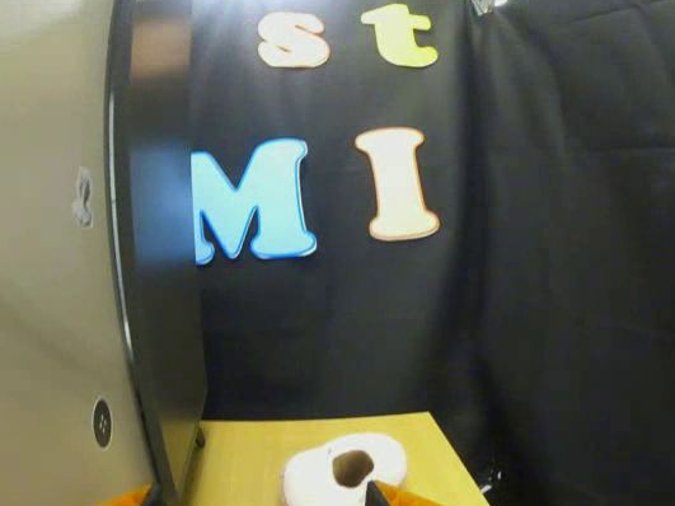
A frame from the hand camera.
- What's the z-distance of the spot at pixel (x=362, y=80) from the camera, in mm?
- 928 millimetres
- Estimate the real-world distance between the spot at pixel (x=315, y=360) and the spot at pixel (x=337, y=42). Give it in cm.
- 89.3 centimetres
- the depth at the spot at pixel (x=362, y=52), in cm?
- 93.8 centimetres
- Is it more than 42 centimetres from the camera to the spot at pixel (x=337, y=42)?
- yes
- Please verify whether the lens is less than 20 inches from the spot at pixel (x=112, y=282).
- yes
